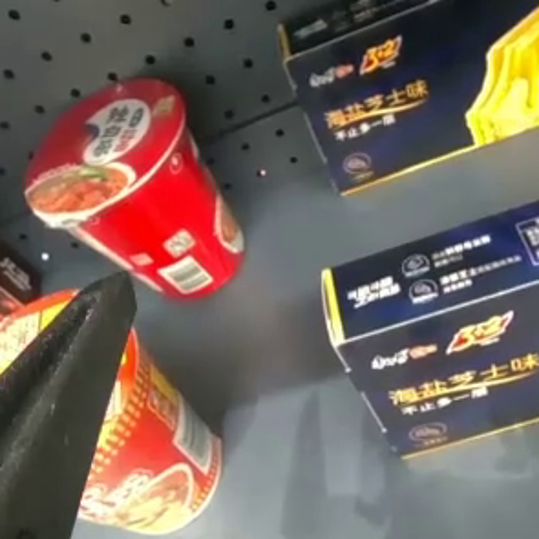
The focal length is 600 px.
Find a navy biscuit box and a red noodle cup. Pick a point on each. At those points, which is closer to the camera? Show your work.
Navy biscuit box: at (466, 342), depth ≈ 21.2 cm
Red noodle cup: at (121, 187), depth ≈ 29.2 cm
Compare the depths: 21.2 < 29.2
Closer: navy biscuit box
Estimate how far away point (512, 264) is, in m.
0.20
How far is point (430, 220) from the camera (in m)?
0.36
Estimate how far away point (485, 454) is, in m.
0.28
